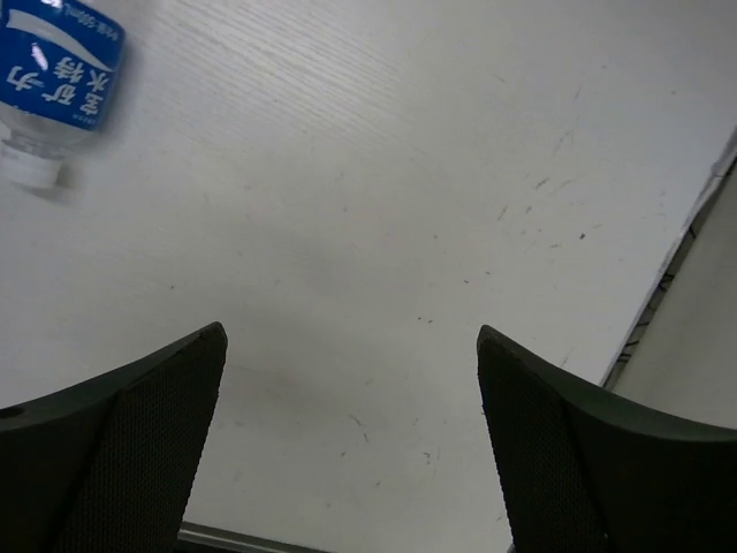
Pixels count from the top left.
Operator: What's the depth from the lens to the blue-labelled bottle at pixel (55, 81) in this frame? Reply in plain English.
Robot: Around 25.8 cm.
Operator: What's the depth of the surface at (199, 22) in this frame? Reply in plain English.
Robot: Around 31.5 cm.
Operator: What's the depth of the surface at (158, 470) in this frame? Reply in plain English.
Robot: Around 10.3 cm.
